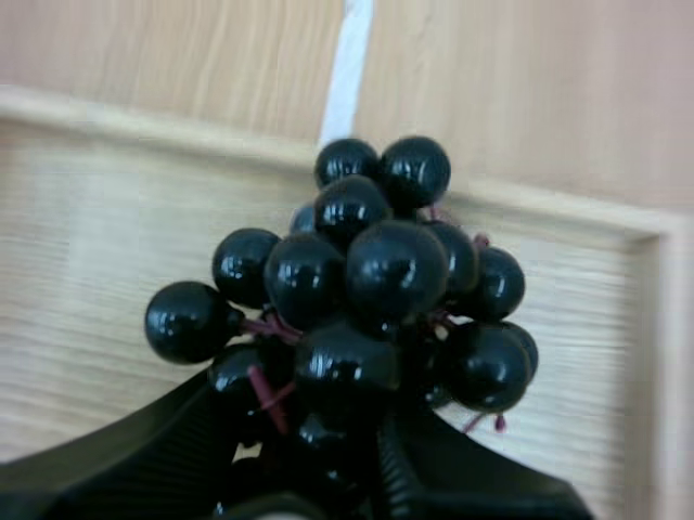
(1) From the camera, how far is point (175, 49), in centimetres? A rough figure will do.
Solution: Approximately 23 cm.
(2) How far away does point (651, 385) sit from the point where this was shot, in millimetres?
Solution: Depth: 192 mm.
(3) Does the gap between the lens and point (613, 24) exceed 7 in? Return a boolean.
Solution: True
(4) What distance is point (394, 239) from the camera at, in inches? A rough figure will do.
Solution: About 4 in from the camera.
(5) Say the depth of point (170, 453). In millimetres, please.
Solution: Maybe 74 mm.
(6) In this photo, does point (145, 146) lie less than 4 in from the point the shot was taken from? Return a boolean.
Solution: False
